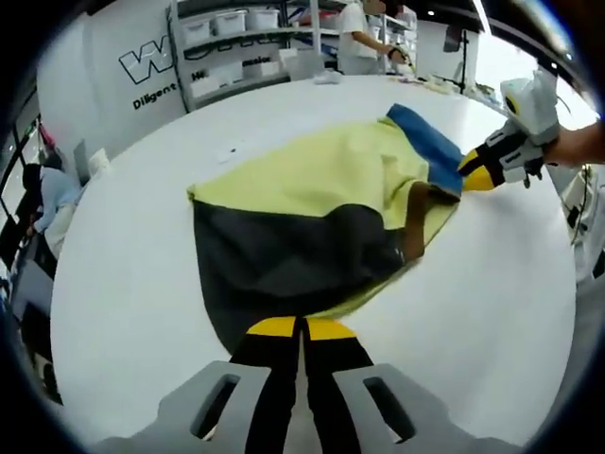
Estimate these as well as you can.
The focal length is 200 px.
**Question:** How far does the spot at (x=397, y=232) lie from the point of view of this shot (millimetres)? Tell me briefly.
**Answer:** 157 mm, roughly.

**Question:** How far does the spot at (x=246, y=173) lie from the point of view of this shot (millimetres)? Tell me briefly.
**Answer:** 176 mm, roughly.

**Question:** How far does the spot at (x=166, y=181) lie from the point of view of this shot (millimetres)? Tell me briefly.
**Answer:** 256 mm, roughly.

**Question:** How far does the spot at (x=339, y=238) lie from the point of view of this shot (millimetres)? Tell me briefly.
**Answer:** 128 mm, roughly.

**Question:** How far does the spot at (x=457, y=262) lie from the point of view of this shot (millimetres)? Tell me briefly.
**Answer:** 135 mm, roughly.

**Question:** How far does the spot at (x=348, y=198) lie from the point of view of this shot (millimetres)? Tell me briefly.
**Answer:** 143 mm, roughly.

